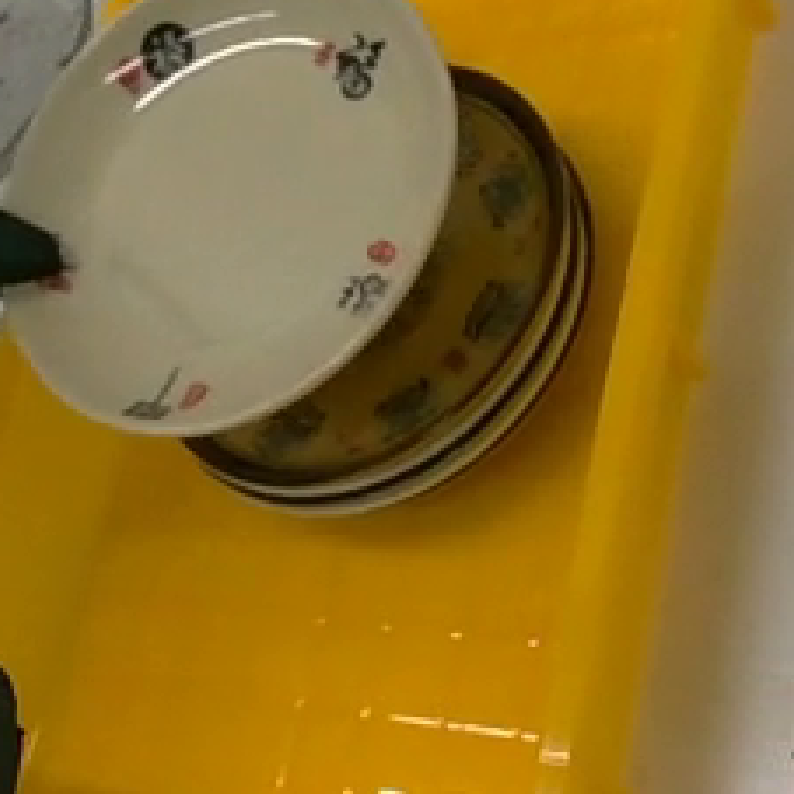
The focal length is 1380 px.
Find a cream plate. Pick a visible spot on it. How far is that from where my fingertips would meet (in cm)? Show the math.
Where the fingertips would meet: at (400, 701), depth ≈ 14.9 cm
Cream plate: at (239, 159), depth ≈ 41.0 cm
Ahead = object depth − fingertip depth = 41.0 − 14.9 = 26.1 cm
Right of the fingertips ≈ -5.8 cm
Down from the fingertips ≈ -12.8 cm
Distance = √(ahead² + right² + down²) = √(26.1² + (-5.8)² + (-12.8)²) = 29.6 cm
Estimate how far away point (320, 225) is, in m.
0.39
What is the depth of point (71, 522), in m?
0.48
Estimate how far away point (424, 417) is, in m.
0.40
